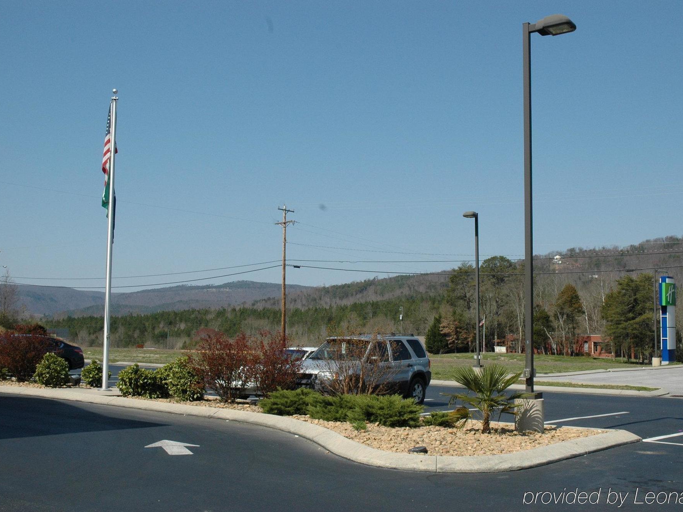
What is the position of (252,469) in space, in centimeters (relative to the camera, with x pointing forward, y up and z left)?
(907, -285, 118)

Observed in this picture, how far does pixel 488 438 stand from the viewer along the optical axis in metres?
10.8

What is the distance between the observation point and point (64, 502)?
727cm

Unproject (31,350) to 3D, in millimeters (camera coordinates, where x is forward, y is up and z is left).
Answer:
(20980, -2891, 9536)

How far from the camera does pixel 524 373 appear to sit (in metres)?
11.9

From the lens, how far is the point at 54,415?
46.6ft

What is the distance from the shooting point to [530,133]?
12483 millimetres

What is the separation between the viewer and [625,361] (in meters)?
75.7

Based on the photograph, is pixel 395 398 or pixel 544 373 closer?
pixel 395 398

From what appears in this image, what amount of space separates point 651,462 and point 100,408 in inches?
452

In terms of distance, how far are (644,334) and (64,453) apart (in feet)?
243

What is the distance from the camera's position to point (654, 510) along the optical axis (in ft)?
23.8

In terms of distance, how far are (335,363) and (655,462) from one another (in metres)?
6.46

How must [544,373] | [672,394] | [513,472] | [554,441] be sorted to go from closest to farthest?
[513,472] < [554,441] < [672,394] < [544,373]

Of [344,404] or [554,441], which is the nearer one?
[554,441]

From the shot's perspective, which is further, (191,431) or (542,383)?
(542,383)

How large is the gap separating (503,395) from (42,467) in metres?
7.01

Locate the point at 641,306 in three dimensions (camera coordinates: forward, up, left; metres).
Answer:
(75.34, -5.59, -33.19)

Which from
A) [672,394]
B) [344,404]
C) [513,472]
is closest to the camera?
[513,472]

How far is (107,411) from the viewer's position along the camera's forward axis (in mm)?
15054

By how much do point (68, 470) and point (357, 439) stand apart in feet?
14.2

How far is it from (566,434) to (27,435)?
9081mm

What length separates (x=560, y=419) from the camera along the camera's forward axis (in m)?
14.8
